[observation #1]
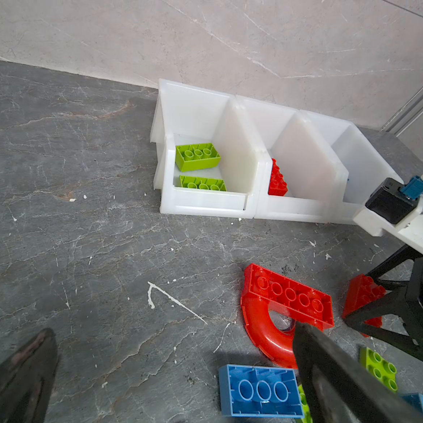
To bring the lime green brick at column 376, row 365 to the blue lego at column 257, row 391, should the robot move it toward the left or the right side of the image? Left.
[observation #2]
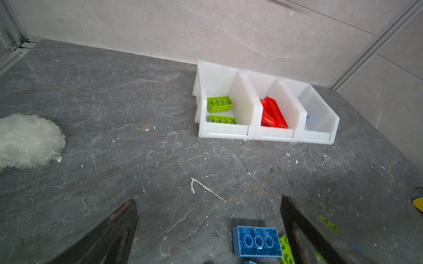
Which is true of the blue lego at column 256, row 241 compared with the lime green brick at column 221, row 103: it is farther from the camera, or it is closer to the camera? Closer.
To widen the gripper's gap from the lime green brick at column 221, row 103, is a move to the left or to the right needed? Left.
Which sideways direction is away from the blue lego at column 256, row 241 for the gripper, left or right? Left.
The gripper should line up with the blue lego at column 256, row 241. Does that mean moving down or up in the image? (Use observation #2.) Down.
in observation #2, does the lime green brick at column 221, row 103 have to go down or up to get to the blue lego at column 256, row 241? Down.
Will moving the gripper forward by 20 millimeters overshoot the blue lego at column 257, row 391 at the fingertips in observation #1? No.
